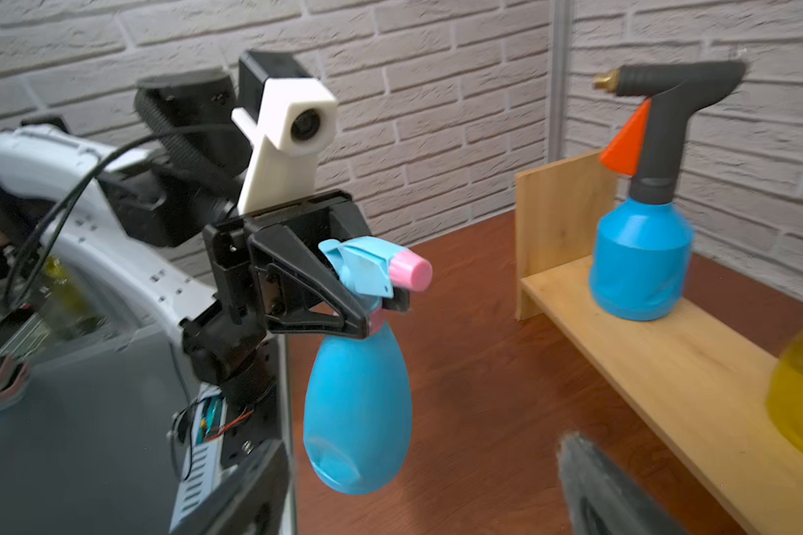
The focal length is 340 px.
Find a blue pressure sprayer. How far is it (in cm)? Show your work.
Position in the image: (645, 233)
Edge pixels: (664, 315), (670, 65)
Apparent size = sqrt((670 - 664)^2 + (315 - 65)^2) = 250 px
Actual size: about 24.2 cm
Depth = focal length * actual size / apparent size = 340 * 24.2 / 250 = 32.9 cm
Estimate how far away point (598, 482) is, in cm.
8.0
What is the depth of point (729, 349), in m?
0.349
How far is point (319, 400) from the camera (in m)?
0.209
